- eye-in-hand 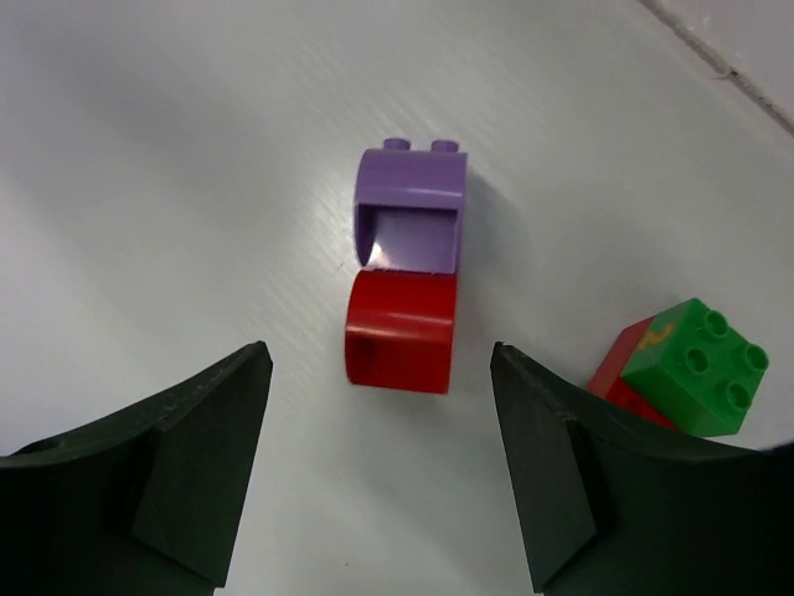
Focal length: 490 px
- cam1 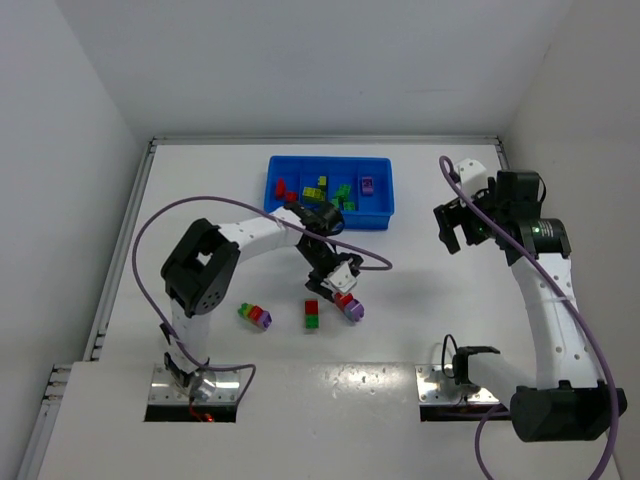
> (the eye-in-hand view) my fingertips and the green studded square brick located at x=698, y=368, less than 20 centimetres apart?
yes
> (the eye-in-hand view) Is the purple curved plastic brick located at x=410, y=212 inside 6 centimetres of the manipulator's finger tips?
yes
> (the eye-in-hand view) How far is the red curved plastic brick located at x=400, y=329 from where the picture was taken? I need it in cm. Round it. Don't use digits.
fifteen centimetres
